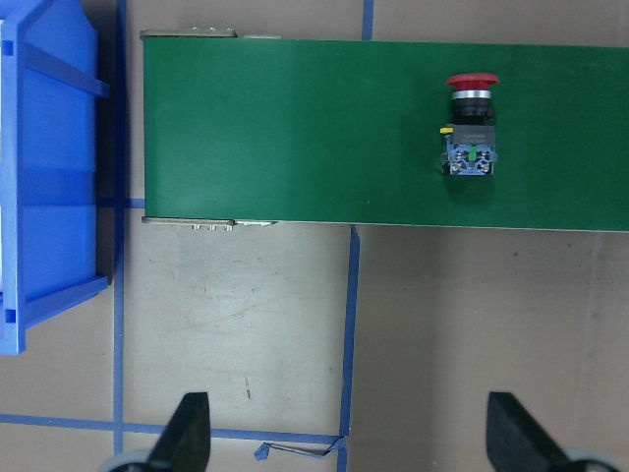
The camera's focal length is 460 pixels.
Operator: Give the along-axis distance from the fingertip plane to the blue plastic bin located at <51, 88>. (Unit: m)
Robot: 0.223 meters
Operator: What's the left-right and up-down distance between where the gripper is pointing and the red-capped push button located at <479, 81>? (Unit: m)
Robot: 0.114 meters right / 0.158 meters up
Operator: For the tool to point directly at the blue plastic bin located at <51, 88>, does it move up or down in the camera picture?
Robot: up
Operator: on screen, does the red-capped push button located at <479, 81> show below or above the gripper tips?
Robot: above
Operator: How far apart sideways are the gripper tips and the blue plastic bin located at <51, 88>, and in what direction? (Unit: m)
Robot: 0.228 meters left
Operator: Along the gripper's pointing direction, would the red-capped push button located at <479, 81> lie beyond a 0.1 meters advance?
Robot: yes
